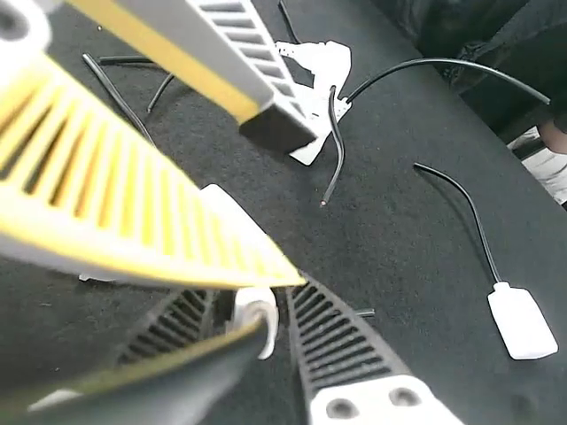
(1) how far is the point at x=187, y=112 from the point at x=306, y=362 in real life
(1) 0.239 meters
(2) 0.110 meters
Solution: 1
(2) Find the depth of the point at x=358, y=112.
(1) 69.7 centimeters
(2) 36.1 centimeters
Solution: 2
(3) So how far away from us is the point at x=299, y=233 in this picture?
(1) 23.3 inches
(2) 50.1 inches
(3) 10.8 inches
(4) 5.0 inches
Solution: 3
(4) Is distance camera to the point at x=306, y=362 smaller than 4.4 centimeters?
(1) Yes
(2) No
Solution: 2
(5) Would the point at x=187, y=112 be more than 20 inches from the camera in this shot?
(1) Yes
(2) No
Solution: 2
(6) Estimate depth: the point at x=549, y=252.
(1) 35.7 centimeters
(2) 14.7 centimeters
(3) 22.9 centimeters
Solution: 1
